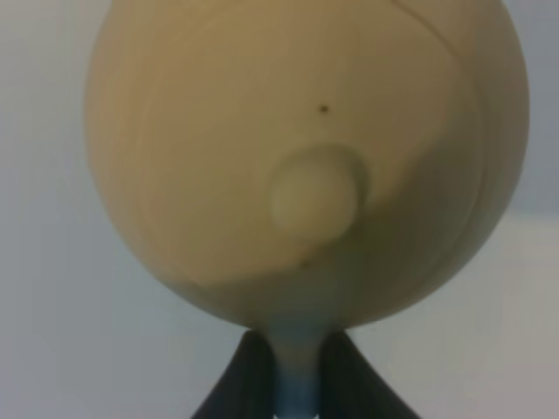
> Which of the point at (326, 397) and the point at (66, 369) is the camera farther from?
point at (66, 369)
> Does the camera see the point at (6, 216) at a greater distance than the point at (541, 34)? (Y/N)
Y
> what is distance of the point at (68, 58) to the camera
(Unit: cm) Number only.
23.4
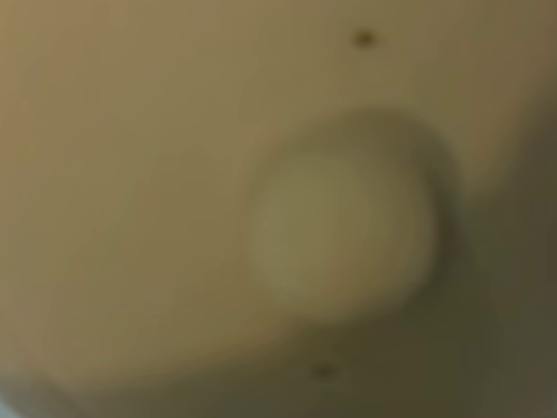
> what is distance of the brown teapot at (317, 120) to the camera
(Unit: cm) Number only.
9.3
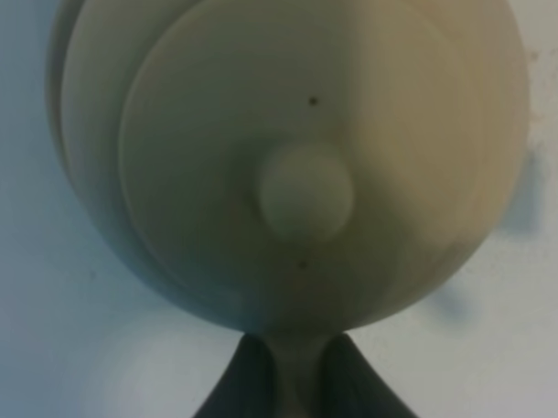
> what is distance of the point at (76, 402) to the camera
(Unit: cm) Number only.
19.1
